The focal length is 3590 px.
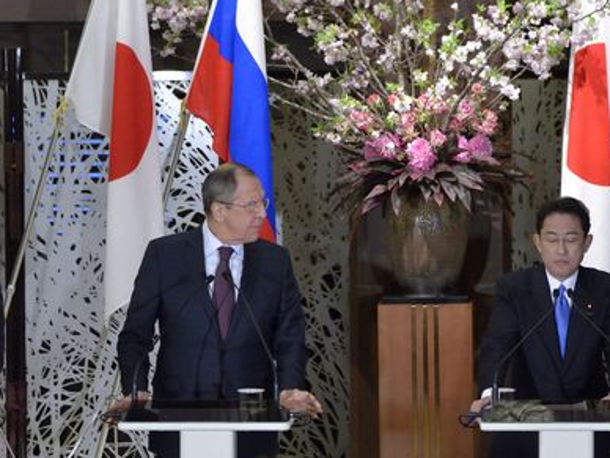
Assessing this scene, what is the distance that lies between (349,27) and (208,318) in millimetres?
4523

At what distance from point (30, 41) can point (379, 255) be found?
8.21 ft

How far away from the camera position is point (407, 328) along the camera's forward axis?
13.8 meters

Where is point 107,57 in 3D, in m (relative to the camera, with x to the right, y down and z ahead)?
(-0.80, -0.70, 14.59)

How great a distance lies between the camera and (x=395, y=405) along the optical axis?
13.9 m

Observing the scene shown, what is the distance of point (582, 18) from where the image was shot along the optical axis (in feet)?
45.3

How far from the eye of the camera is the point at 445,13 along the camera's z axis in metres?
14.8

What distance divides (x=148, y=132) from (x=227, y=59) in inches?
20.5

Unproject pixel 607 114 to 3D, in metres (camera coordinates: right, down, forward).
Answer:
(1.18, -0.45, 14.02)

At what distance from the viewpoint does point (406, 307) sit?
13.8m

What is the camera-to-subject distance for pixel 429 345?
13.8 meters

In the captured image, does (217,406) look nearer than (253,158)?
Yes

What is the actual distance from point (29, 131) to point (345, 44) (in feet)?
6.93

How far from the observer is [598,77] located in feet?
46.0

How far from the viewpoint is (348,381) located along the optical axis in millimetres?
15998

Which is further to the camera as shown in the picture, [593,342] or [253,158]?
[253,158]

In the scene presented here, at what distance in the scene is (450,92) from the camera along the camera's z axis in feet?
45.6

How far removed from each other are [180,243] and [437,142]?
10.6 ft

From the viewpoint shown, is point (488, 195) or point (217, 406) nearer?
point (217, 406)

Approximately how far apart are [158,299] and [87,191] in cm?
530

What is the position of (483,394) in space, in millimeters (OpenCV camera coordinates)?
(486, 449, 9755)
